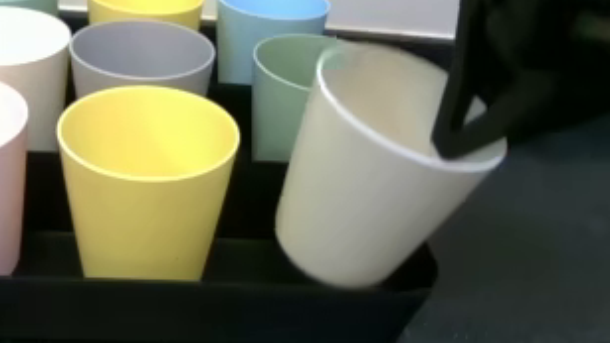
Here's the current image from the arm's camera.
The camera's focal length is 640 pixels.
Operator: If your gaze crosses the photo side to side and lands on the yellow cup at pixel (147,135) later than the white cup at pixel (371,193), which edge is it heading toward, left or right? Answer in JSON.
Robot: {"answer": "left"}
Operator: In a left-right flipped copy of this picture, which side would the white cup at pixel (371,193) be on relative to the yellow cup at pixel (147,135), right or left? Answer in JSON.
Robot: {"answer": "left"}
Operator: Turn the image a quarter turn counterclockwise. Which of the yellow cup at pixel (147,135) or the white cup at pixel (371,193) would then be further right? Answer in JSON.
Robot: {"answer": "the white cup"}
